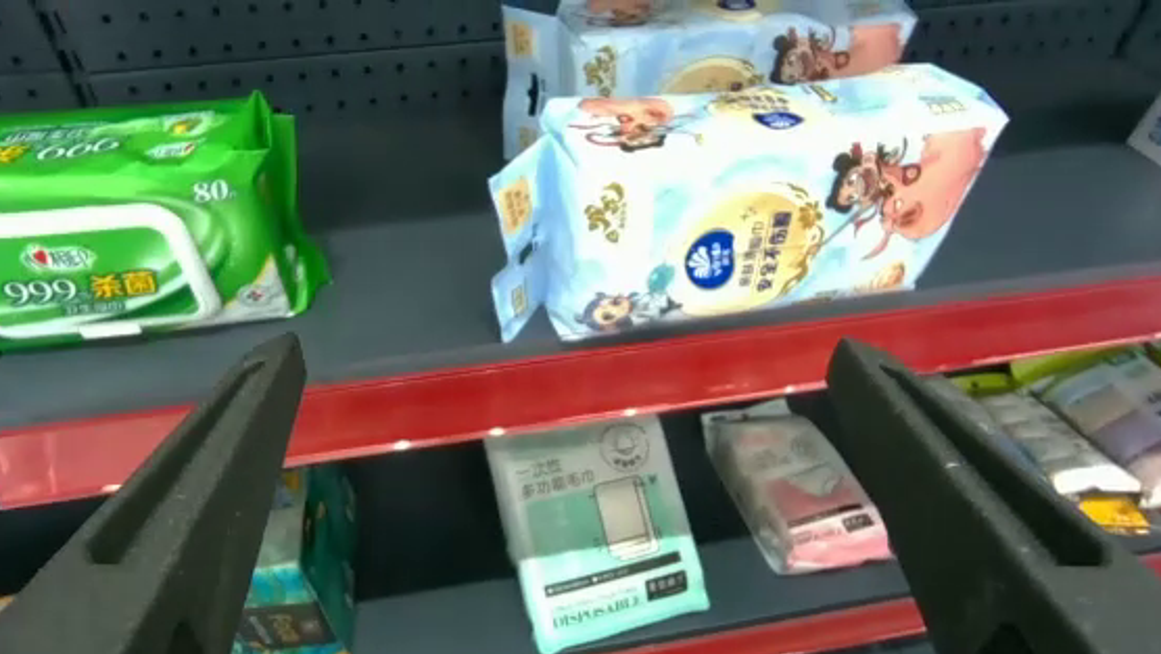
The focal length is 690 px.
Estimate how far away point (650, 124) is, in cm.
31.0
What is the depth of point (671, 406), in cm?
37.0
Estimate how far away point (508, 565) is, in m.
0.695
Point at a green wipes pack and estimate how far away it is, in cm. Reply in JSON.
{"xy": [72, 226], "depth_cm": 29.6}
